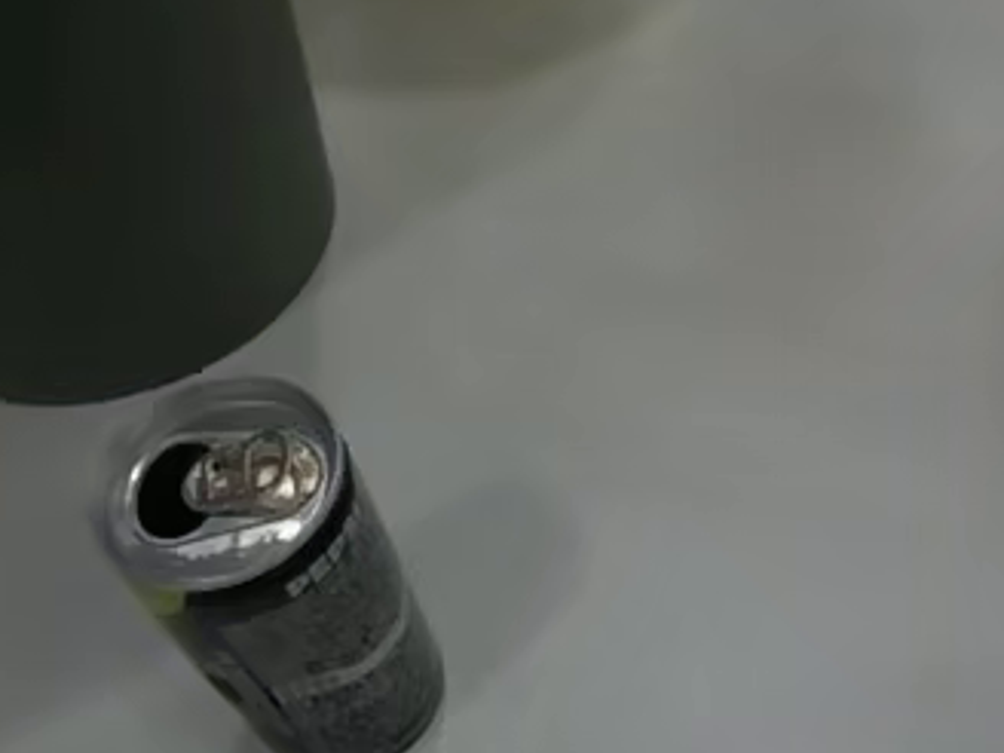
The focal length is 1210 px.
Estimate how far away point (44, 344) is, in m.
0.367
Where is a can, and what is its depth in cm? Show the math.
Location: (252, 531)
Edges: (181, 648), (374, 513)
Span in pixels = sqrt((374 - 181)^2 + (648 - 513)^2) = 236 px
Real span ≈ 4.9 cm
Distance = focal length * real span / span in pixels = 1210 * 4.9 / 236 = 25.1 cm
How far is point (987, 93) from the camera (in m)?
0.446
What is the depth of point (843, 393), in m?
0.375
